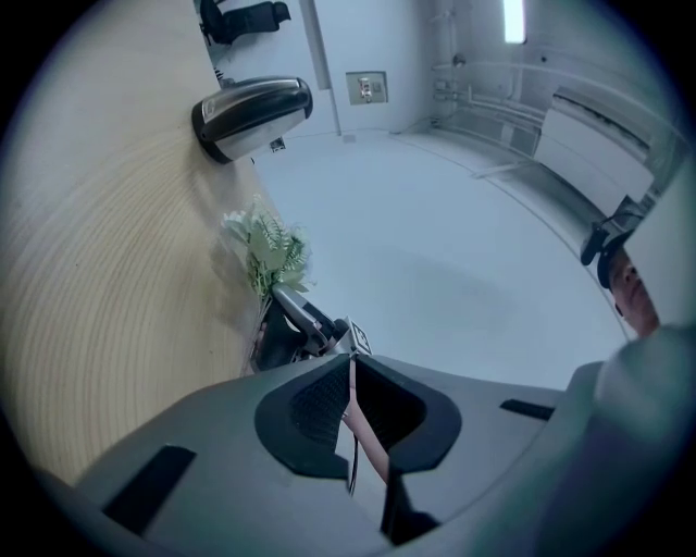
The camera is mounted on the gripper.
* **distance camera to the spot at 269,280:** 19.5 centimeters
* **the spot at 262,282 depth value:** 19.2 centimeters
* **the spot at 422,390 depth (from camera):** 6.0 centimeters
